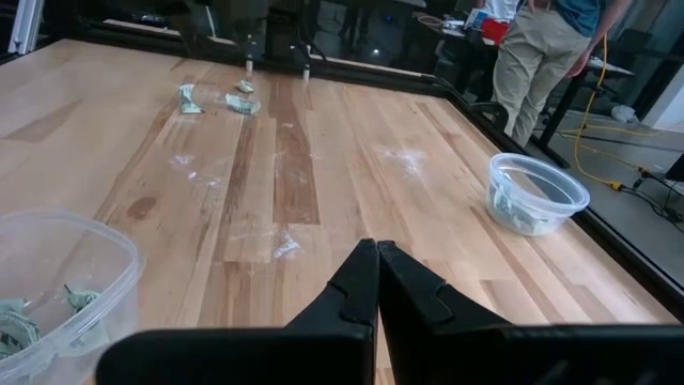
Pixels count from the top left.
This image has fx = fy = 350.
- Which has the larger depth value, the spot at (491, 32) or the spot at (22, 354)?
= spot at (491, 32)
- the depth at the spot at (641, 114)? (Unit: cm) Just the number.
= 366.3
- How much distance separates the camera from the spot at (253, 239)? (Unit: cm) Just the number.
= 29.2
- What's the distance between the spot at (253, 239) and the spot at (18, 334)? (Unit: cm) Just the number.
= 15.0
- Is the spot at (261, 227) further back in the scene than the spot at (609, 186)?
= no
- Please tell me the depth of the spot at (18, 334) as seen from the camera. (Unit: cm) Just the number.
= 18.5
